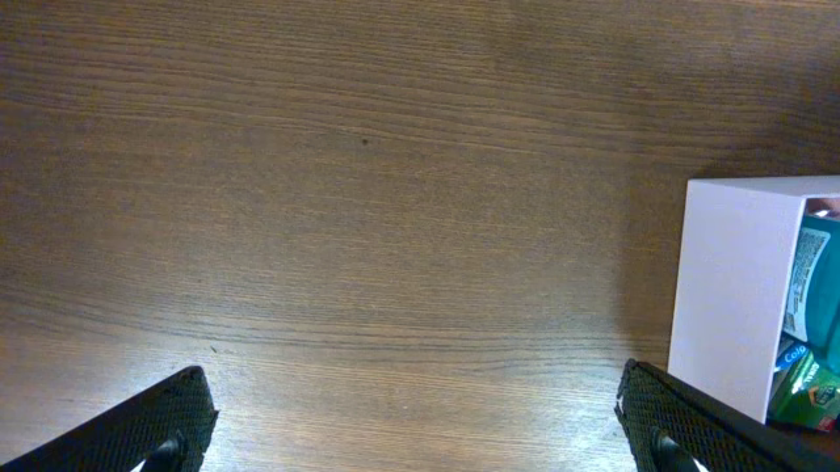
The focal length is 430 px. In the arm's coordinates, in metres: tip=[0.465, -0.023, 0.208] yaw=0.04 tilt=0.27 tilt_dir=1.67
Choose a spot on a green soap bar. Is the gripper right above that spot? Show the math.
Green soap bar: pixel (806, 399)
Spot straight below the gripper: (425, 227)
Gap right in the picture ≈ 0.272 m
Gap up in the picture ≈ -0.114 m
Picture right, in the arm's axes = (cos(yaw), sin(yaw)) = (cos(0.04), sin(0.04)) = (0.999, 0.040)
Picture up, in the arm's axes = (-sin(yaw), cos(yaw)) = (-0.040, 0.999)
Move = gap right × picture right + gap up × picture up = 0.272 × (0.999, 0.040) + (-0.114) × (-0.040, 0.999) = (0.276, -0.103) m
Target = tip + move = (0.465, -0.023) + (0.276, -0.103) = (0.741, -0.126) m
Distance to move = √(0.276² + (-0.103)²) = 0.295 m
Lined up (within 0.02 m)? 0.295 ≥ 0.02, so no
